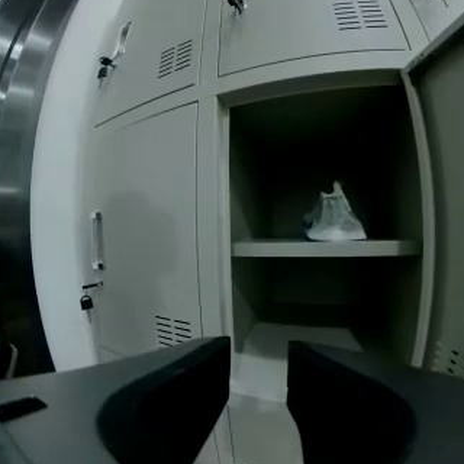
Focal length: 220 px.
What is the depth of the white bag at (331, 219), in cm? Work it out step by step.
True size ≈ 7.8 cm
Opposite edges: (307, 233), (351, 209)
Apparent size = √((351 − 307)² + (233 − 209)²) = 50 px
Distance from the camera = focal length × true size / apparent size = 220 × 7.8 / 50 = 34.3 cm
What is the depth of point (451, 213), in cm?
18.7
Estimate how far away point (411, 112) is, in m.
0.21
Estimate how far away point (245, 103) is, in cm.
28.7
